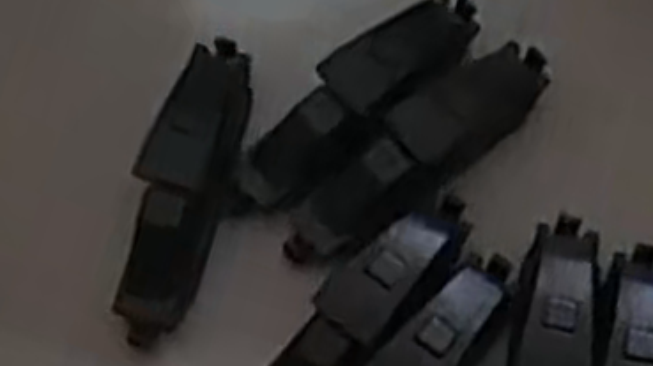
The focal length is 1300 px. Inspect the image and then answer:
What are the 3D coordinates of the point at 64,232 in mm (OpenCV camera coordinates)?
(-71, 13, 351)

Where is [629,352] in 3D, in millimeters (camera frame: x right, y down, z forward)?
(72, 40, 307)

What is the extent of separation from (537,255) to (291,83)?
0.253 ft

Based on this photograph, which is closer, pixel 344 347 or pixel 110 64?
pixel 344 347

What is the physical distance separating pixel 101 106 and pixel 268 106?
0.156ft

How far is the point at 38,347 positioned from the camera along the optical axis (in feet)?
1.120

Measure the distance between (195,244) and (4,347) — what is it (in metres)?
0.058

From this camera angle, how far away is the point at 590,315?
0.311m

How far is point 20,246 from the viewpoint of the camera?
0.349 m

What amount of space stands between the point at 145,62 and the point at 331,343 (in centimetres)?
9.8

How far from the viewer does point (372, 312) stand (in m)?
0.311

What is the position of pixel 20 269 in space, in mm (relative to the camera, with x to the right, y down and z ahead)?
(-82, 23, 347)

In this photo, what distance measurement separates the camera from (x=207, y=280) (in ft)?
1.113

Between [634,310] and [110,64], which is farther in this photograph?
[110,64]

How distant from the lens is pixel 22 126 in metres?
0.356

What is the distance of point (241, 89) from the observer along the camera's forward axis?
0.345 m

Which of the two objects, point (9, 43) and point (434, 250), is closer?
point (434, 250)

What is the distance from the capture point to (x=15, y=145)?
14.00 inches

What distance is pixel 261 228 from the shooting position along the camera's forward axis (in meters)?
0.340
